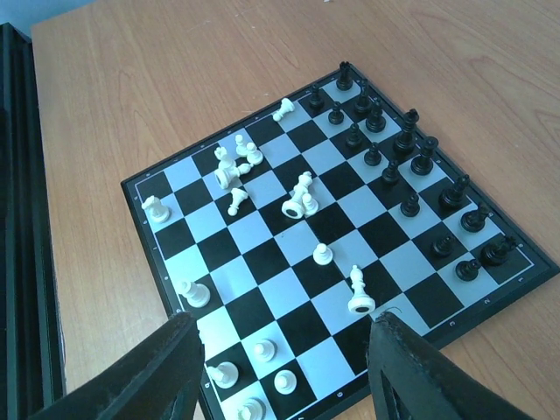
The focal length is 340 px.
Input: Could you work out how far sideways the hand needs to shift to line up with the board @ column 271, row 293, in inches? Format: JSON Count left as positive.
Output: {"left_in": 0.4}
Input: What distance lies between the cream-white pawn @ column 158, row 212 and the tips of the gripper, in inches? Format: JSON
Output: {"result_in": 9.8}
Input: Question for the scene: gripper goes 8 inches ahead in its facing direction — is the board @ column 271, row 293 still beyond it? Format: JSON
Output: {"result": false}
